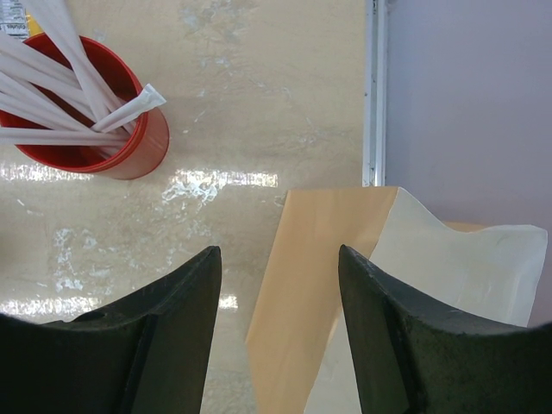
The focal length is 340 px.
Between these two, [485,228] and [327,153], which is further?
[327,153]

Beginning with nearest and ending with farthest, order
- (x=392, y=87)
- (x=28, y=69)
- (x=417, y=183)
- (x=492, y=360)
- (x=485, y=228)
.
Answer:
(x=492, y=360) → (x=485, y=228) → (x=28, y=69) → (x=417, y=183) → (x=392, y=87)

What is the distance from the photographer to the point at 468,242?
205mm

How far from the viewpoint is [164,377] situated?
3.05 inches

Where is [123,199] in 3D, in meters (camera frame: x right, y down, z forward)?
(-0.193, -0.015, 0.411)

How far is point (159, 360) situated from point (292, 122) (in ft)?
1.324

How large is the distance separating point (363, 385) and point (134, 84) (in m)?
0.265

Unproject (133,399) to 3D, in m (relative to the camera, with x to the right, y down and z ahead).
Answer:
(-0.030, 0.037, 0.067)

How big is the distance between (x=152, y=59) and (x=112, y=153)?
0.468ft

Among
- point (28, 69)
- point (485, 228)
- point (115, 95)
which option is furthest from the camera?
point (115, 95)

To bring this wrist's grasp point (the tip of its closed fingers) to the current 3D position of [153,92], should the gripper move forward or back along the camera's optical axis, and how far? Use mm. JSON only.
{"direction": "forward", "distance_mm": 61}

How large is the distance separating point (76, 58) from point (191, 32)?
7.69 inches

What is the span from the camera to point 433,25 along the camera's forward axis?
0.411 m

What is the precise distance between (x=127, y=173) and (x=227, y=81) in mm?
171

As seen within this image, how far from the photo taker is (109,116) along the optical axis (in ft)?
0.908

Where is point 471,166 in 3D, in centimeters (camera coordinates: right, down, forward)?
(19.8, -4.8, 35.4)

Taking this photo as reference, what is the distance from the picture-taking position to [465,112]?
361 mm

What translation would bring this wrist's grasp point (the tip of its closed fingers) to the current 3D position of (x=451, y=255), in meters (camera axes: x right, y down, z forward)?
(0.105, 0.009, 0.057)

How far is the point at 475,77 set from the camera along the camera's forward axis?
13.64 inches

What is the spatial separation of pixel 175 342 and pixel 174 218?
0.355m

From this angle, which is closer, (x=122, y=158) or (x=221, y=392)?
(x=122, y=158)

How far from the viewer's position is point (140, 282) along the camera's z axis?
1.372 ft

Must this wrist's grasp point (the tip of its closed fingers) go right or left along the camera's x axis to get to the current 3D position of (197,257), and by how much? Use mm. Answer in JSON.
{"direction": "left", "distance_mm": 30}

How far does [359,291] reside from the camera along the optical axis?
0.360 feet

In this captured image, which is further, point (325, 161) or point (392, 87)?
point (392, 87)

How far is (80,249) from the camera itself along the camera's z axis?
404 millimetres

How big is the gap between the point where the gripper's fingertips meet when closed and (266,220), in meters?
0.296
